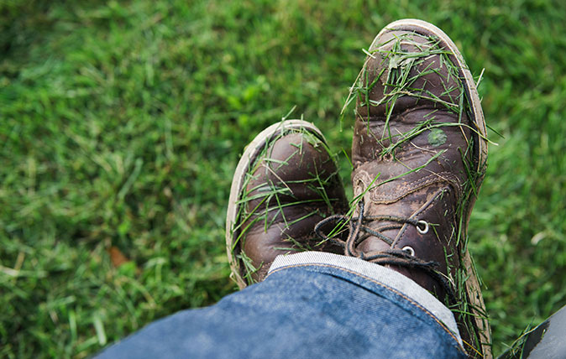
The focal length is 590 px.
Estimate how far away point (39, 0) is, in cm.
73.9
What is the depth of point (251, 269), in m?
0.534
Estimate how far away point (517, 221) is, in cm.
62.4
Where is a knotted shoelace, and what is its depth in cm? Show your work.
Pixel: (385, 255)
Edge pixels: (322, 220), (452, 287)
Size in pixels = √((452 - 322)² + (287 - 220)²) = 146 px
Physical size ≈ 11.7 cm
Distance from the camera = focal length · physical size / size in pixels = 590 · 11.7 / 146 = 47.3 cm
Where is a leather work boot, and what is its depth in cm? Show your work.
Pixel: (280, 199)
Edge pixels: (241, 288), (311, 125)
Size in pixels = √((311 - 241)² + (288 - 125)²) = 177 px
Physical size ≈ 16.5 cm
Distance from the camera = focal length · physical size / size in pixels = 590 · 16.5 / 177 = 55.0 cm
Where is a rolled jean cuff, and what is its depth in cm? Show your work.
Pixel: (376, 278)
Edge pixels: (277, 257), (455, 320)
Size in pixels = √((455 - 277)² + (320 - 257)²) = 189 px
Physical size ≈ 13.2 cm
Distance from the camera = focal length · physical size / size in pixels = 590 · 13.2 / 189 = 41.2 cm
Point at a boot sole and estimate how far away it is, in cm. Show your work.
Pixel: (241, 180)
Edge pixels: (231, 278), (285, 120)
Size in pixels = √((285 - 231)² + (278 - 120)²) = 167 px
Physical size ≈ 15.8 cm
Distance from the camera = focal length · physical size / size in pixels = 590 · 15.8 / 167 = 55.8 cm
